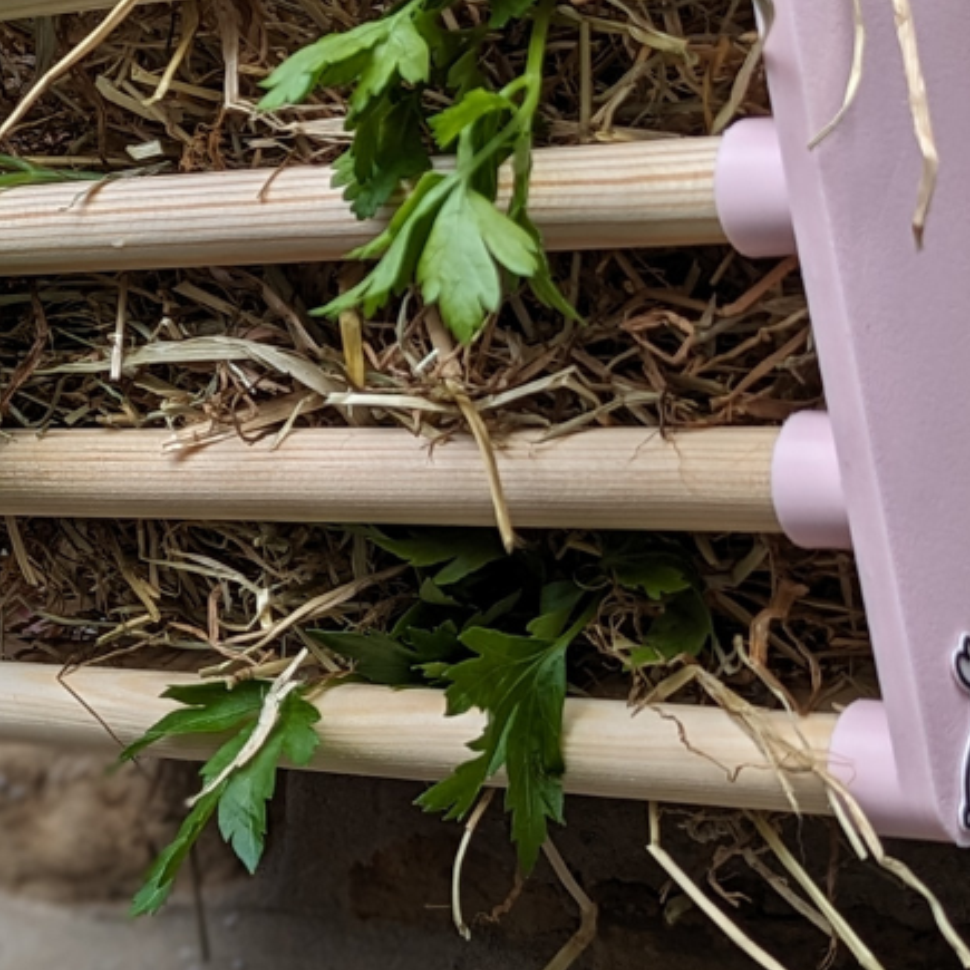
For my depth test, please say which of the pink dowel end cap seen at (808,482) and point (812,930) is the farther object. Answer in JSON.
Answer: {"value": "point (812,930)"}
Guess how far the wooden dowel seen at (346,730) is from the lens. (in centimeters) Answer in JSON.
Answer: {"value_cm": 62.9}
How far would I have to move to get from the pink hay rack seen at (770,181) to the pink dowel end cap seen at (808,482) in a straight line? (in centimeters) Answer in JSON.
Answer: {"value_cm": 4.8}
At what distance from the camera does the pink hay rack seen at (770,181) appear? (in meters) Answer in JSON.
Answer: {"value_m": 0.563}
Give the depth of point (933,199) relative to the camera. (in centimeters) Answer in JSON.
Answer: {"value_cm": 58.3}
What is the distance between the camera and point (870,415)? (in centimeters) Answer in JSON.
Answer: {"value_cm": 56.7}
